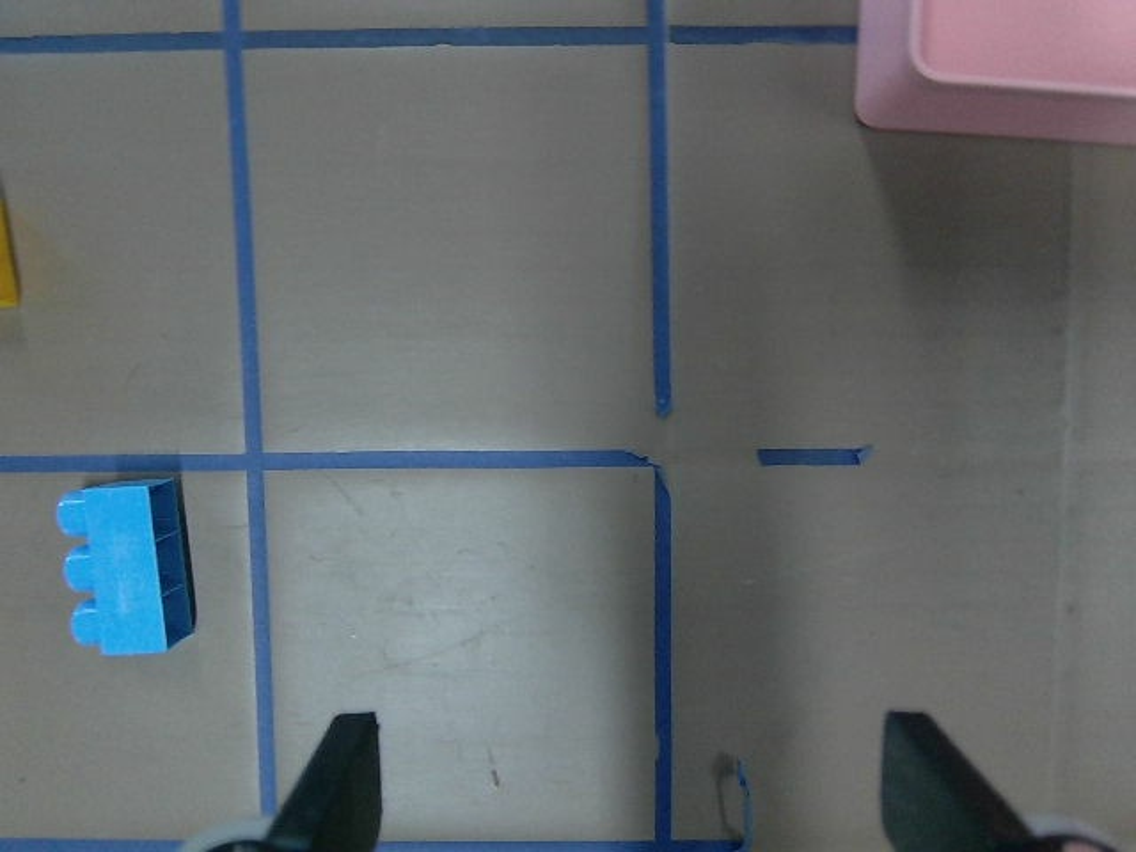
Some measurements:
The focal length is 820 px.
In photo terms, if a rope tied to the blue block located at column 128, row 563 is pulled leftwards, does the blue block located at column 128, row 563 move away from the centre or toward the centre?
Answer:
away from the centre
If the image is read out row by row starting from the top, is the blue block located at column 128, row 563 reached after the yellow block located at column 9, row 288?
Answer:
yes
